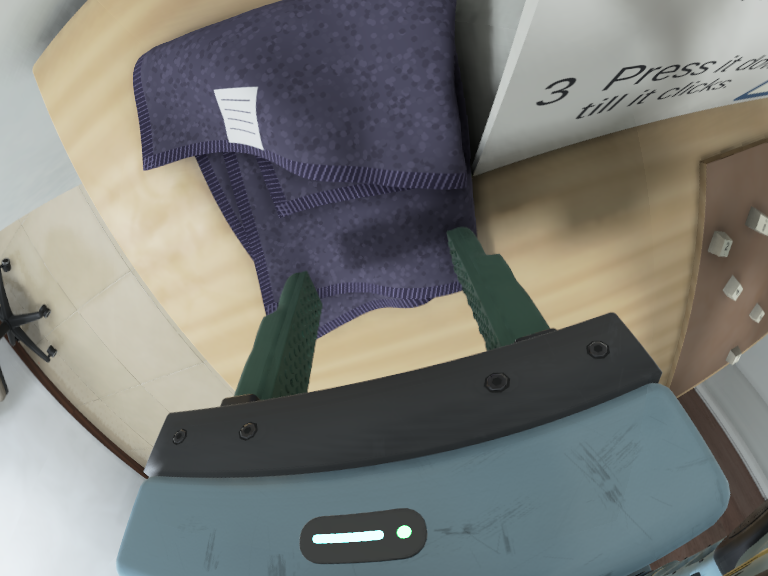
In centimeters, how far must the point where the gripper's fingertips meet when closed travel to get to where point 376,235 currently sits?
1.8

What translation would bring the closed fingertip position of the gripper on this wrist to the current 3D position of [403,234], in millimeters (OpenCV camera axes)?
(10, -16, 5)

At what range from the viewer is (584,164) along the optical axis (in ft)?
0.53

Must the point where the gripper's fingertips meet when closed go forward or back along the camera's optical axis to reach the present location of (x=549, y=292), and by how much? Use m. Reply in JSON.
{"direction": "forward", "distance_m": 0.052}

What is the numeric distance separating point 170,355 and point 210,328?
1.37m

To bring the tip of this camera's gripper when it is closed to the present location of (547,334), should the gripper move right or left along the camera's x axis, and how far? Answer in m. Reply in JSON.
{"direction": "right", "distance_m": 0.034}

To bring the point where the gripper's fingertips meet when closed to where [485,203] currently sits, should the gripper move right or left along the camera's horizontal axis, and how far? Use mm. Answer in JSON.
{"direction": "right", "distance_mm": 55}

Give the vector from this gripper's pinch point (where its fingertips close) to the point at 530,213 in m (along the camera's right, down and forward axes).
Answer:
(0.082, -0.033, 0.023)

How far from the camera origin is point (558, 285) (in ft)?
0.66

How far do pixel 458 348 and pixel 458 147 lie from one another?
5.59 inches

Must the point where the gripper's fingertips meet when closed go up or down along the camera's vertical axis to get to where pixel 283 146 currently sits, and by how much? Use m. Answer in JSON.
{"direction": "up", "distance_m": 0.046}

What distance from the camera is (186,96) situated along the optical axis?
4.54 inches

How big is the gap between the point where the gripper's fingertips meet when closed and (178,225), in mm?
120

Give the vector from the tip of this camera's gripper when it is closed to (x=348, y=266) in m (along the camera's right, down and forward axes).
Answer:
(-0.017, -0.003, 0.025)

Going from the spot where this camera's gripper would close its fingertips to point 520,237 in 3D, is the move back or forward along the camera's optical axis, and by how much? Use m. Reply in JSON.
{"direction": "forward", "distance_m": 0.031}

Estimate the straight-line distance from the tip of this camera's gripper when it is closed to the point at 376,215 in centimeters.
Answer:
2.5

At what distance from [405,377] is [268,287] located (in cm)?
12.7

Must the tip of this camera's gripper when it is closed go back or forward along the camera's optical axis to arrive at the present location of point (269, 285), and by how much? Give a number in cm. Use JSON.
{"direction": "forward", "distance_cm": 2.1}

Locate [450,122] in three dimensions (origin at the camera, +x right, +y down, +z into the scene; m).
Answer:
(0.025, -0.061, 0.116)

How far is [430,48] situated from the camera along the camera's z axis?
10.1 cm
